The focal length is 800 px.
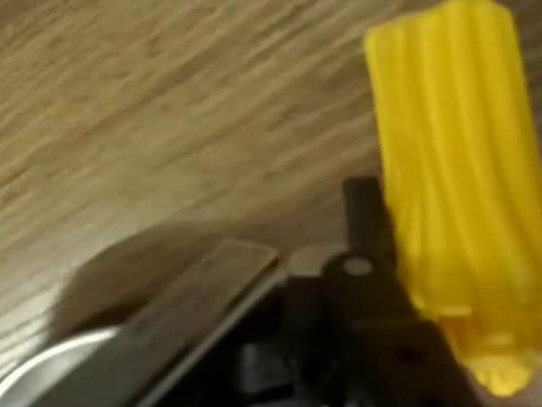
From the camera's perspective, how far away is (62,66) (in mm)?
214

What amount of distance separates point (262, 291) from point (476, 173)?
0.048m

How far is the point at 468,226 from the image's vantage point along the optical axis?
0.142 metres

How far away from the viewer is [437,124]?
0.151m

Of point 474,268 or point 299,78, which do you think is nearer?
point 474,268

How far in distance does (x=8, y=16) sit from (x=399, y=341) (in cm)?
15.4

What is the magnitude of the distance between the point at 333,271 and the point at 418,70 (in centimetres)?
5.1

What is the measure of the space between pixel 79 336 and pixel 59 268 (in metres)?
0.021

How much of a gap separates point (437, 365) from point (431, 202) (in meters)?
0.056

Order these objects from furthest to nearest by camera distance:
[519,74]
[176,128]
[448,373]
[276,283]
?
[176,128] > [519,74] > [276,283] > [448,373]

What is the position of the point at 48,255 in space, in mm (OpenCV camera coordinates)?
(-66, 15, 242)

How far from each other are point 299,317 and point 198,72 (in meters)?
0.106

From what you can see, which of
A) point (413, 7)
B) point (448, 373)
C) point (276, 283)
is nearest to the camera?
point (448, 373)

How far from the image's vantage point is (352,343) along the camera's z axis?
0.102 m

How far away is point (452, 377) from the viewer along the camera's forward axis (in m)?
0.093

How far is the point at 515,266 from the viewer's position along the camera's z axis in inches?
5.45

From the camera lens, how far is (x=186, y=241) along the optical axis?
230 millimetres

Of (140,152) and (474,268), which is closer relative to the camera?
(474,268)

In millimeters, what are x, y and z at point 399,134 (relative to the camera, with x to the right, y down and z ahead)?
(25, -14, 156)

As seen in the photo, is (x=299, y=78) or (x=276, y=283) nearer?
(x=276, y=283)

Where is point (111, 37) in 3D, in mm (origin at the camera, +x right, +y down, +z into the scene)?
(-42, -43, 208)

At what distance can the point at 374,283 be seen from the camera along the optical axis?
0.122 metres

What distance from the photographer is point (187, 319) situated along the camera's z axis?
0.115m
